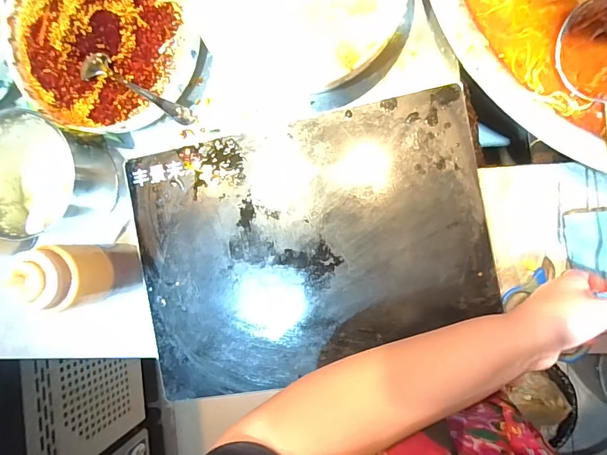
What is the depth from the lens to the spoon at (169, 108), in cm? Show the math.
Edges: (81, 65), (197, 118)
Actual size across the line of sight ≈ 14.0 cm
Size in the image = √((197 − 81)² + (118 − 65)²) = 128 px
Focal length ≈ 420 px
Distance from the camera = focal length × actual size ÷ size in the image = 420 × 14.0 ÷ 128 = 45.9 cm
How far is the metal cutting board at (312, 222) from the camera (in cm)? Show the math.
Edges: (145, 286), (484, 210)
Actual size across the line of sight ≈ 39.3 cm
Size in the image = √((484 − 145)² + (286 − 210)²) = 347 px
Distance from the camera = focal length × actual size ÷ size in the image = 420 × 39.3 ÷ 347 = 47.6 cm
